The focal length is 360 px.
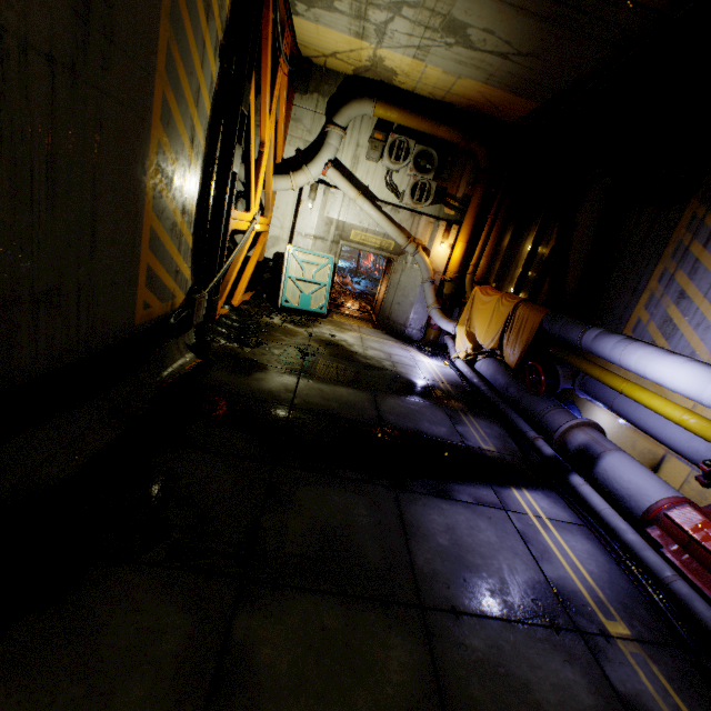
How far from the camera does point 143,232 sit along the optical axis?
4234mm

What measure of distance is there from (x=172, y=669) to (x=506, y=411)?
6.80 m

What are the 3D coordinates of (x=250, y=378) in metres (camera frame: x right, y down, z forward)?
(-1.84, 0.40, 6.24)

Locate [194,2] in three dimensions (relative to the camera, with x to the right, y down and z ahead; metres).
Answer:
(-1.86, -4.09, 4.12)

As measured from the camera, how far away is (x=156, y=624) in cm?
236

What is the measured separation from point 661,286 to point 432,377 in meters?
4.84

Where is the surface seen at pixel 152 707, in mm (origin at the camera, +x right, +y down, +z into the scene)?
(-1133, 1965, 1986)

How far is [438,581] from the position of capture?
3.29 metres

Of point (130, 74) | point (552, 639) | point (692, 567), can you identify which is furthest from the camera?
point (692, 567)

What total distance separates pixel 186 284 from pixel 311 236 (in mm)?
6406

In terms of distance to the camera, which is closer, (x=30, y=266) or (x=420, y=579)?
(x=30, y=266)

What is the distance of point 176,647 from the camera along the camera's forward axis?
7.47 ft

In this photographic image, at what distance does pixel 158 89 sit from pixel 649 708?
7.16 m

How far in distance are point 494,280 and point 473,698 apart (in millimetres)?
12124

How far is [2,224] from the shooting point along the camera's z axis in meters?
2.45

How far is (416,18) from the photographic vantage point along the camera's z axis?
23.6ft

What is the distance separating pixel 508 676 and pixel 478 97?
39.1 ft

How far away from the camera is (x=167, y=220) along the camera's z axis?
4723 mm

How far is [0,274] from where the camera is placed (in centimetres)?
252

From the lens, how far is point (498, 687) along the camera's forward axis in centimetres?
257

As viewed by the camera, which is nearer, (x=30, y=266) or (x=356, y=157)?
(x=30, y=266)

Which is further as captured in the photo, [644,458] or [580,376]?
[580,376]

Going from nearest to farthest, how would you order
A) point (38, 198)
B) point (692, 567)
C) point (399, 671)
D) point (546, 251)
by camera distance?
point (399, 671) < point (38, 198) < point (692, 567) < point (546, 251)
